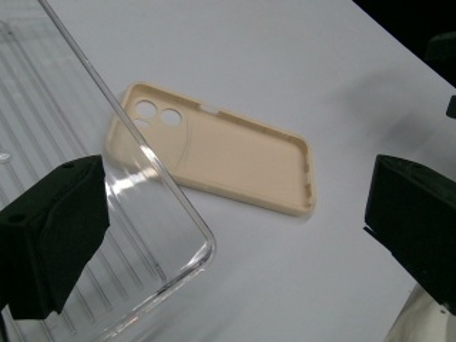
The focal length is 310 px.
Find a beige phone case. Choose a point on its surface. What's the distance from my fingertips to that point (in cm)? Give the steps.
Where the fingertips would meet: at (245, 176), depth ≈ 11.2 cm
Beige phone case: at (227, 156), depth ≈ 25.9 cm
Forward = object depth - fingertip depth = 25.9 - 11.2 = 14.7 cm
Right of the fingertips ≈ -0.2 cm
Down from the fingertips ≈ -1.5 cm
Straight-line distance = √(forward² + right² + down²) = √(14.7² + (-0.2)² + (-1.5)²) = 14.8 cm
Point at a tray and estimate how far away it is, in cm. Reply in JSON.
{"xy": [17, 107], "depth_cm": 21.3}
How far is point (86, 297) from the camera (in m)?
0.169
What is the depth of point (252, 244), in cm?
22.4
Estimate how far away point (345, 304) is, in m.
0.225
